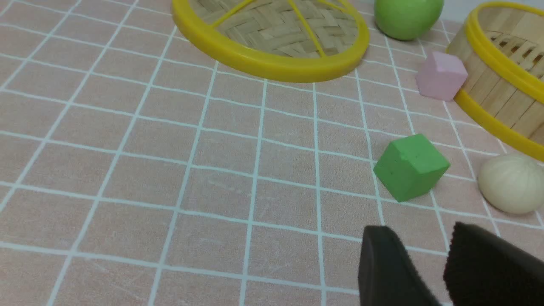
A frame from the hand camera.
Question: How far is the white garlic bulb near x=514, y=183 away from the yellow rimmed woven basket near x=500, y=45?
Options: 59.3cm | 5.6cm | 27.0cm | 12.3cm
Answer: 27.0cm

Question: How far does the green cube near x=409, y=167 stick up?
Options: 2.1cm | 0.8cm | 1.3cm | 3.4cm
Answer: 3.4cm

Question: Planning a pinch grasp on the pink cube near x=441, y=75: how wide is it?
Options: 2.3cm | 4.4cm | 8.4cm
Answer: 4.4cm

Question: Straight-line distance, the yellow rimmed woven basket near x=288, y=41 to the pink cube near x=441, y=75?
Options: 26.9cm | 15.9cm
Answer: 15.9cm

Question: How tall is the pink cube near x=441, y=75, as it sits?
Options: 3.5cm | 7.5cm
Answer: 3.5cm

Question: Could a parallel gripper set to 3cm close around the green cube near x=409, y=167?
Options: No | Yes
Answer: No

